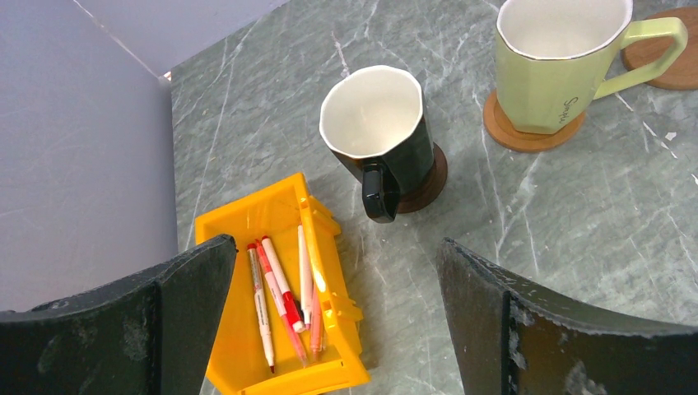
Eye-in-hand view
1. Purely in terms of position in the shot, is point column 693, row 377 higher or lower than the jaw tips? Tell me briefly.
In the shot, point column 693, row 377 appears lower than the jaw tips.
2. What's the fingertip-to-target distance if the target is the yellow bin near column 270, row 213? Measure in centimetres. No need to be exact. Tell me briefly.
Close to 22 centimetres.
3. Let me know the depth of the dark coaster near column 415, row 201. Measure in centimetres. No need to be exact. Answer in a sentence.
It's about 34 centimetres away.
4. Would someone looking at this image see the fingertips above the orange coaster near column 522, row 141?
Nope.
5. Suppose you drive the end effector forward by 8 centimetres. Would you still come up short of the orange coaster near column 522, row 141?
Yep.
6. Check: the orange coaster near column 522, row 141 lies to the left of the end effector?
Nope.
